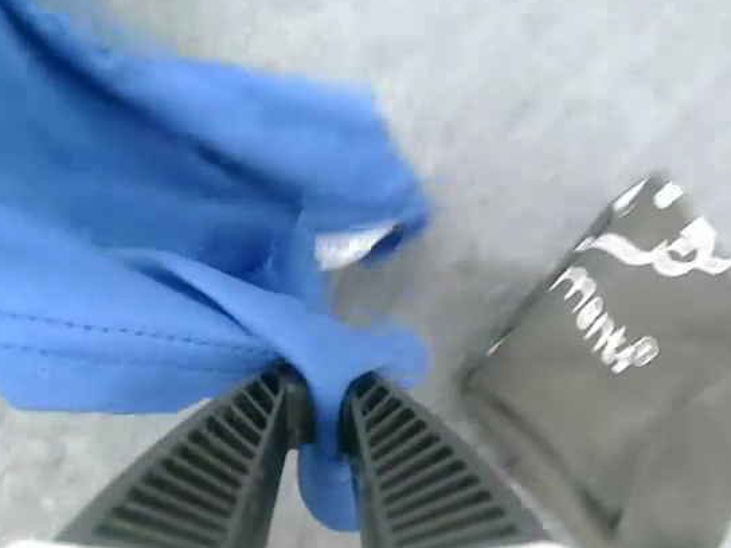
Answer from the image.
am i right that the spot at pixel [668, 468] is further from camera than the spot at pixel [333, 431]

yes

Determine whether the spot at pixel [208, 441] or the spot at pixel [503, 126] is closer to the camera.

It looks like the spot at pixel [208, 441] is nearer.

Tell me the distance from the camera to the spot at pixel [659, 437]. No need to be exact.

Depth: 309mm.

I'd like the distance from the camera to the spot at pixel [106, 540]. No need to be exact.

79mm or so.

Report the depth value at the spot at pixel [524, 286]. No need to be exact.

Around 317mm.

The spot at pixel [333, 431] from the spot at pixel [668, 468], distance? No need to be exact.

Approximately 247mm.

